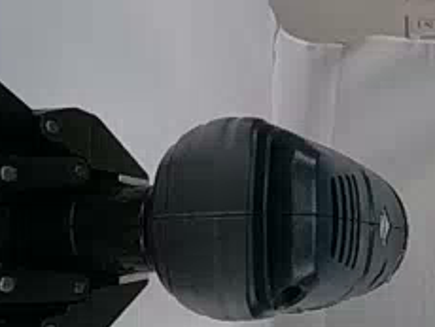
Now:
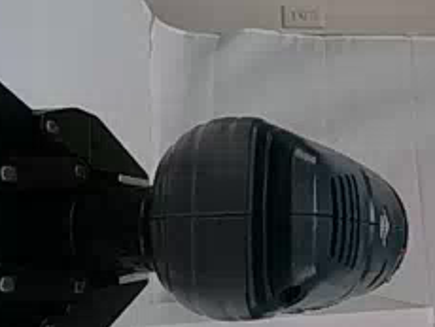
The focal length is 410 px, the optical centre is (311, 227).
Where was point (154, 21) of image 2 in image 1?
[278, 31]
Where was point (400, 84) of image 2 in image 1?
out of view
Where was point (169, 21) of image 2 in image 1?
[293, 32]
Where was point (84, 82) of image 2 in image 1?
[220, 76]
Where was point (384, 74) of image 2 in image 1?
out of view
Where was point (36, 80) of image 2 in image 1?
[180, 62]
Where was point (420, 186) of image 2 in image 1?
out of view
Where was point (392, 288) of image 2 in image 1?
out of view
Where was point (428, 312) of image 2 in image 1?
out of view
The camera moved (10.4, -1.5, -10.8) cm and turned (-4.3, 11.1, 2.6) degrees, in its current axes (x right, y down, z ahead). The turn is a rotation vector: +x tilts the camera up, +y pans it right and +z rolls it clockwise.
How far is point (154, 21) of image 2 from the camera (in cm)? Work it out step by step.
In image 1: (278, 31)
Lens distortion: small
With the camera's turn undone = (278, 31) rotated by (4.3, -11.1, -2.6) degrees = (182, -13)
Disparity in y = -13 - 21 = -34 px
Pixels from centre = -13 - 227 = -240 px
Depth = (focal length × move down - pixels from centre × move ahead) / disparity = (410 × (-1.5) - (-240) × (-10.8)) / (-34) = (-615 - 2592) / (-34) = -3207 / (-34) = 94.3 cm
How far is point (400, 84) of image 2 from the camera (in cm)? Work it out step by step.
In image 1: out of view, so can't triangulate
Depth by eye ≈ 104.0 cm
